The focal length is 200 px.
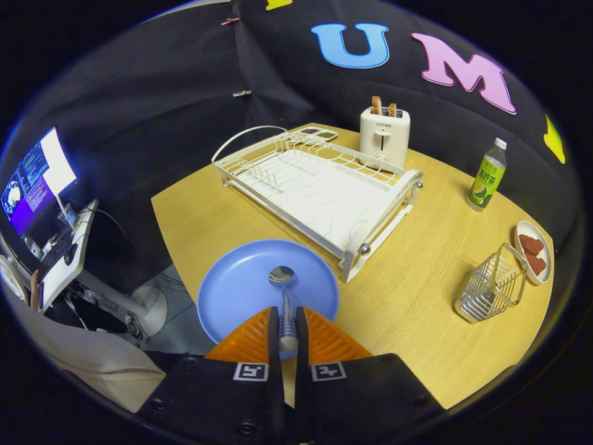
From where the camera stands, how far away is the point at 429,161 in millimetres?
518

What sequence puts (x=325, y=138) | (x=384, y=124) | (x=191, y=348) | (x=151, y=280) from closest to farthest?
(x=384, y=124) < (x=325, y=138) < (x=191, y=348) < (x=151, y=280)

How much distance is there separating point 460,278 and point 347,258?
0.751 ft

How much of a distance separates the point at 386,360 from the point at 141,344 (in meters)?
1.404

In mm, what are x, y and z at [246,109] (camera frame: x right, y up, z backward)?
(-262, 701, -902)

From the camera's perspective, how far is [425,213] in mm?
363

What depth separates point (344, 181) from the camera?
0.446 m

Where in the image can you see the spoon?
(285, 296)

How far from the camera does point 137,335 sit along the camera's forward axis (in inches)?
27.21

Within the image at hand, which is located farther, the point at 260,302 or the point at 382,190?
the point at 382,190

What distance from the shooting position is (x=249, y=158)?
1.954 ft

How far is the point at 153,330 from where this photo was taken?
818 mm

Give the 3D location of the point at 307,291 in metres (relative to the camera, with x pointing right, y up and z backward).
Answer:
(0.016, -0.106, -0.257)

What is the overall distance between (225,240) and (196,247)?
0.063 m

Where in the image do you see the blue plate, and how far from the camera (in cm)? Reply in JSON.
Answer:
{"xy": [235, 290], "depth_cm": 26.6}

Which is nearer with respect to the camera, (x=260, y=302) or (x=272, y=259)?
(x=260, y=302)

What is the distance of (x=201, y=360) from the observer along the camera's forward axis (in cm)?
5.8

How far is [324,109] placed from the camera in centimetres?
78.2

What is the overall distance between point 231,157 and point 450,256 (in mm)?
545
